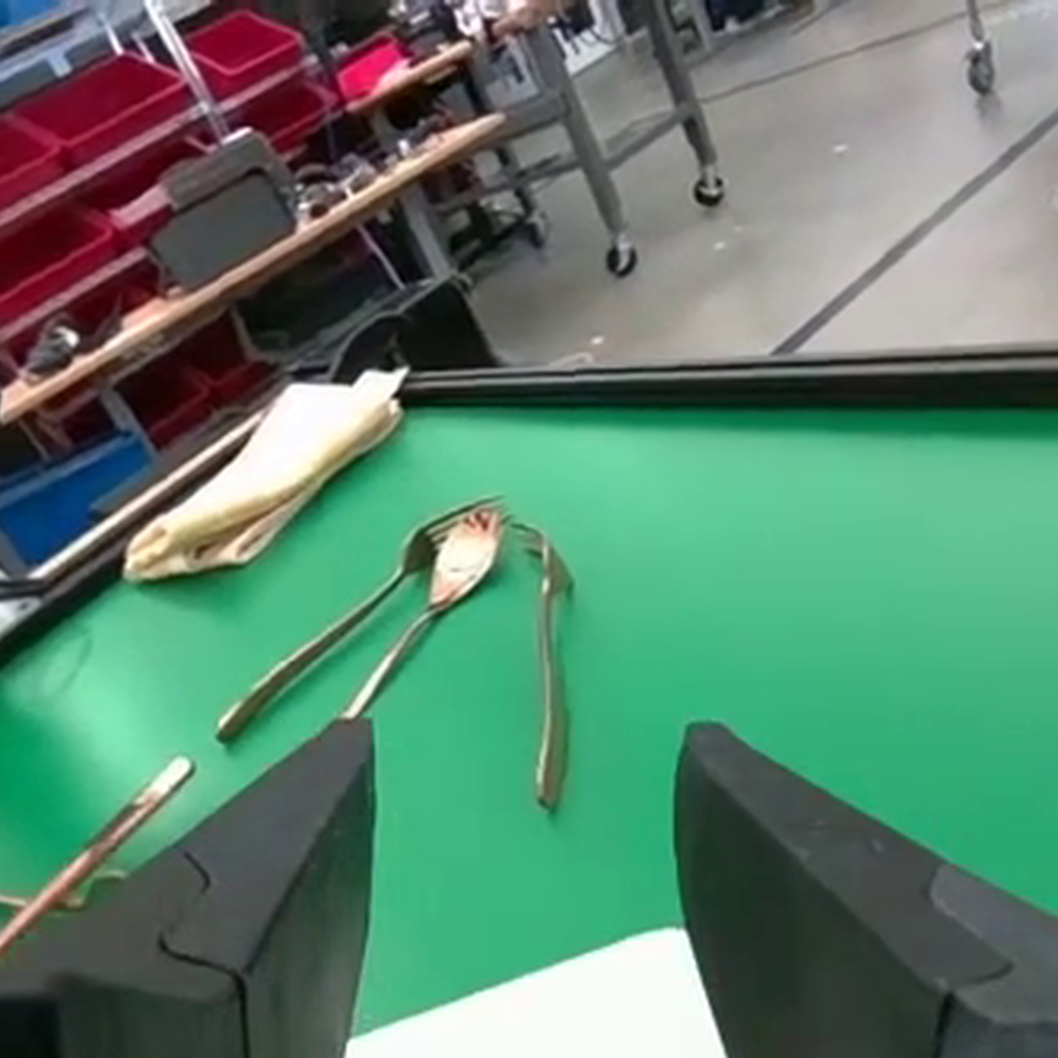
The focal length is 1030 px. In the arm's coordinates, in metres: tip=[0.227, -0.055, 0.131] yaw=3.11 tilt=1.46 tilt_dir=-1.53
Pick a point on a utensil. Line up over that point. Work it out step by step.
Utensil: pixel (417, 551)
Going straight down, the gripper lands: below the image
Gap right in the image: about -0.095 m
Gap up in the image: about 0.366 m
Image right, in the arm's axes = (cos(yaw), sin(yaw)) = (cos(3.11), sin(3.11)) = (-1.000, 0.032)
Image up, in the arm's axes = (-sin(yaw), cos(yaw)) = (-0.032, -1.000)
Move = gap right * image right + gap up * image up = -0.095 * (-1.000, 0.032) + 0.366 * (-0.032, -1.000) = (0.083, -0.369) m
Target = tip + move = (0.227, -0.055) + (0.083, -0.369) = (0.310, -0.424) m
Distance to move = sqrt(0.083^2 + (-0.369)^2) = 0.378 m
Lined up to begin with (within 0.02 m)? 0.378 >= 0.02, so no
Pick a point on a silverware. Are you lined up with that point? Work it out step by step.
Silverware: pixel (554, 751)
Going straight down, the gripper lands: below the image
Gap right in the image: about -0.046 m
Gap up in the image: about 0.186 m
Image right, in the arm's axes = (cos(yaw), sin(yaw)) = (cos(3.11), sin(3.11)) = (-1.000, 0.032)
Image up, in the arm's axes = (-sin(yaw), cos(yaw)) = (-0.032, -1.000)
Move = gap right * image right + gap up * image up = -0.046 * (-1.000, 0.032) + 0.186 * (-0.032, -1.000) = (0.040, -0.187) m
Target = tip + move = (0.227, -0.055) + (0.040, -0.187) = (0.267, -0.242) m
Distance to move = sqrt(0.040^2 + (-0.187)^2) = 0.191 m
Lined up (within 0.02 m)? 0.191 >= 0.02, so no
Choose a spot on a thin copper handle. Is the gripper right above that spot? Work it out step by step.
Thin copper handle: pixel (138, 811)
Going straight down, the gripper lands: below the image
Gap right in the image: about -0.228 m
Gap up in the image: about 0.247 m
Image right, in the arm's axes = (cos(yaw), sin(yaw)) = (cos(3.11), sin(3.11)) = (-1.000, 0.032)
Image up, in the arm's axes = (-sin(yaw), cos(yaw)) = (-0.032, -1.000)
Move = gap right * image right + gap up * image up = -0.228 * (-1.000, 0.032) + 0.247 * (-0.032, -1.000) = (0.220, -0.254) m
Target = tip + move = (0.227, -0.055) + (0.220, -0.254) = (0.447, -0.309) m
Distance to move = sqrt(0.220^2 + (-0.254)^2) = 0.336 m
Lined up (within 0.02 m)? 0.336 >= 0.02, so no
